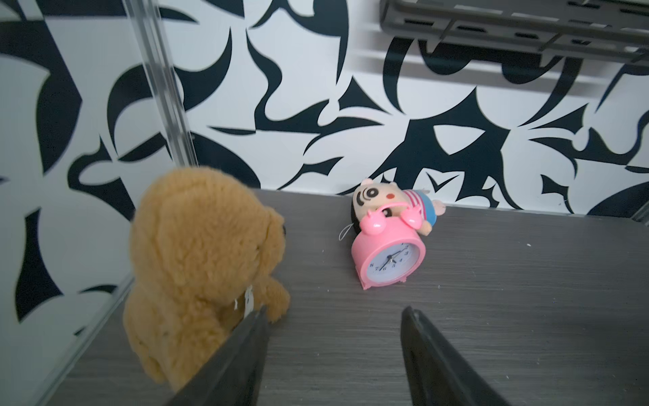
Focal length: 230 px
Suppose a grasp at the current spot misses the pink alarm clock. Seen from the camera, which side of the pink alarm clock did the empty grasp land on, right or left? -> left
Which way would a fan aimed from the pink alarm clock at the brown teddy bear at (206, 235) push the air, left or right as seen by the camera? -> left
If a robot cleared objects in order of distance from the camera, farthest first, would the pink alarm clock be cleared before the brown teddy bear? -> yes
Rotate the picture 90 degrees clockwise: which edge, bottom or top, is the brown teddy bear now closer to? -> top
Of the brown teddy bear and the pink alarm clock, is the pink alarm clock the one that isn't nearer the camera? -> yes
